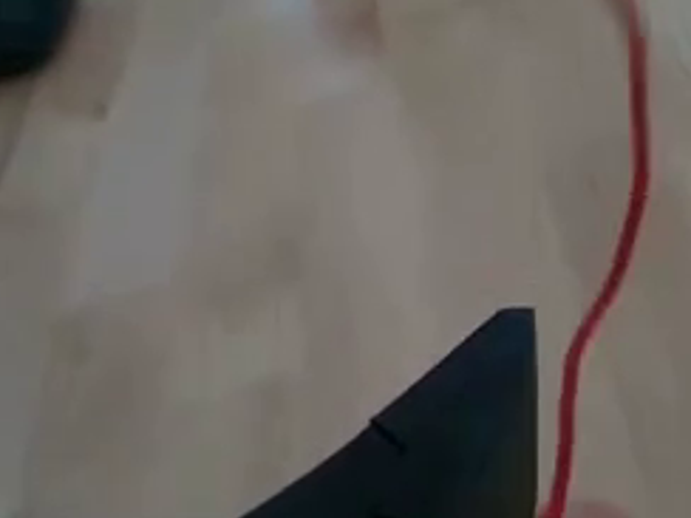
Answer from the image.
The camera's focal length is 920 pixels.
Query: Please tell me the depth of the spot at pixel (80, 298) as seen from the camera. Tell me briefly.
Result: The spot at pixel (80, 298) has a depth from the camera of 348 mm.
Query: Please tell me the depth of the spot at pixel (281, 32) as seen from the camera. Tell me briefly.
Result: The spot at pixel (281, 32) has a depth from the camera of 451 mm.
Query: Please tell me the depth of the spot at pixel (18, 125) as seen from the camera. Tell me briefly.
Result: The spot at pixel (18, 125) has a depth from the camera of 457 mm.
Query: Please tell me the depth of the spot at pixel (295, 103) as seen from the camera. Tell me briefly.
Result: The spot at pixel (295, 103) has a depth from the camera of 400 mm.
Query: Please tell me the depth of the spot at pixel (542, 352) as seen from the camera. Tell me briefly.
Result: The spot at pixel (542, 352) has a depth from the camera of 261 mm.
